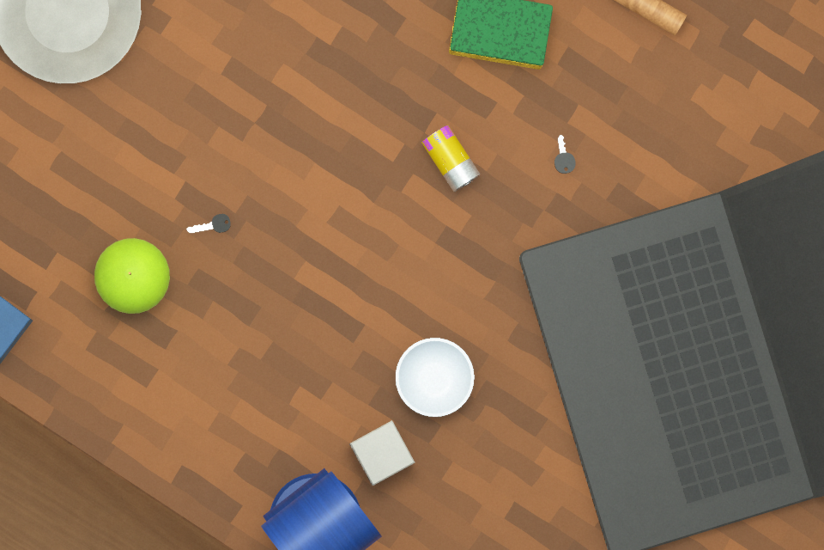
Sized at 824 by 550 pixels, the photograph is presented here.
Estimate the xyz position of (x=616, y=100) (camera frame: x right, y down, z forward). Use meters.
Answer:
(0.212, -0.180, 3.225)

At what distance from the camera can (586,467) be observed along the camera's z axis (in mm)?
3186

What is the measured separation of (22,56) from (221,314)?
33.3 centimetres

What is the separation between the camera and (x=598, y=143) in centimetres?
322.1

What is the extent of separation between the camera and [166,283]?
3.149 meters

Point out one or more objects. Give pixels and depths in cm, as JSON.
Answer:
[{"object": "sponge", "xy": [501, 31], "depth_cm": 319.0}, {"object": "laptop", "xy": [693, 356], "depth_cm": 319.7}]

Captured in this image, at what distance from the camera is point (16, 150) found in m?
3.200

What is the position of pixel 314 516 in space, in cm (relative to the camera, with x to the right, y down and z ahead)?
(-8.3, 20.6, 266.6)

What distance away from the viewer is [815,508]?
3.204m

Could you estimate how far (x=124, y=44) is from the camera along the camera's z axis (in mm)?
3196

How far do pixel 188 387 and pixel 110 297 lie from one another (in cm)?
13.0

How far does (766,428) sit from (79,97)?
0.783 meters

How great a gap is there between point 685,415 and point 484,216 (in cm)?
28.9

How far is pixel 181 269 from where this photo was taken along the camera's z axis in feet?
10.491

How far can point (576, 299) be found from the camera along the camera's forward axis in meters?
3.198
